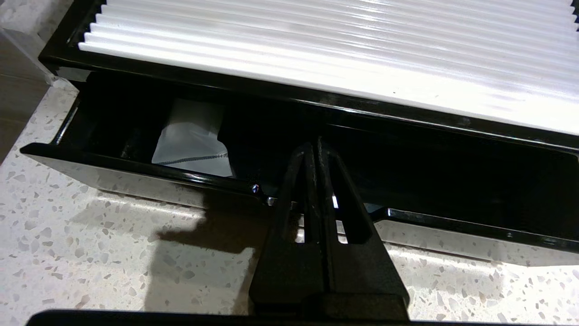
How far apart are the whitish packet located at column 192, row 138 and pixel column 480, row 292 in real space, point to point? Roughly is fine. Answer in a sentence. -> The distance from the whitish packet located at column 192, row 138 to pixel column 480, row 292 is 151 mm.
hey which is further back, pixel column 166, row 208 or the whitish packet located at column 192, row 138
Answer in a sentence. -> Ranking pixel column 166, row 208 and the whitish packet located at column 192, row 138 by depth, the farther comes out as pixel column 166, row 208.
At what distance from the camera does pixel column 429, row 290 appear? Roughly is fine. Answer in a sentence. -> The range from the camera to pixel column 429, row 290 is 141 mm.
